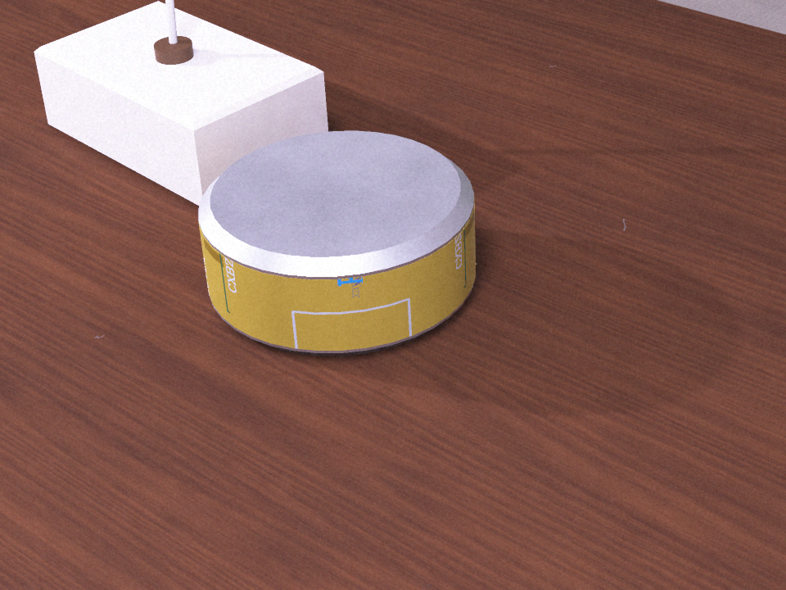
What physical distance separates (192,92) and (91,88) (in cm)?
4.4

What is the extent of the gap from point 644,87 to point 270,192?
19.0cm

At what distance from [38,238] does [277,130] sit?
0.091m

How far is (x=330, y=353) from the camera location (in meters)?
0.448

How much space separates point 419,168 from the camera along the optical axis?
473mm

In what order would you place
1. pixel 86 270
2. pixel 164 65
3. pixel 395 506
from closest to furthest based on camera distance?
pixel 395 506 < pixel 86 270 < pixel 164 65

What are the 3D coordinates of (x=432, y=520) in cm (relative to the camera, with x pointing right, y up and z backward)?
(1.0, -5.8, -39.1)

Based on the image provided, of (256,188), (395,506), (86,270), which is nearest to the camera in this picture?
(395,506)

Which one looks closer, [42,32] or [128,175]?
[128,175]

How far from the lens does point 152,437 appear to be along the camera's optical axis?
42.5 cm

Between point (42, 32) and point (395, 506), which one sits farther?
point (42, 32)

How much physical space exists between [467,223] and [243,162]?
0.078m

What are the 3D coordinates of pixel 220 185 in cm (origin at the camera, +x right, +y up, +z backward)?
(-5.3, 3.4, -47.1)

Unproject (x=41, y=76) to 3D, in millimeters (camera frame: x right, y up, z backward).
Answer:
(-132, 82, -572)

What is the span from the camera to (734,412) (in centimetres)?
42.1

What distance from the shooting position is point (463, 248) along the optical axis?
455 mm

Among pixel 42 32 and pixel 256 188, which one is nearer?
pixel 256 188

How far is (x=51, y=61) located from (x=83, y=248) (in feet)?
0.294

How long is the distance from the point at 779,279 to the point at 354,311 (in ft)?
0.450

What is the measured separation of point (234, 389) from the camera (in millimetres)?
441

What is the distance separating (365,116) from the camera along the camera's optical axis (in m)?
0.581

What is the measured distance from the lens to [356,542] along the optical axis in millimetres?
386

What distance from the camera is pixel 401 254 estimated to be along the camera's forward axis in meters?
0.436
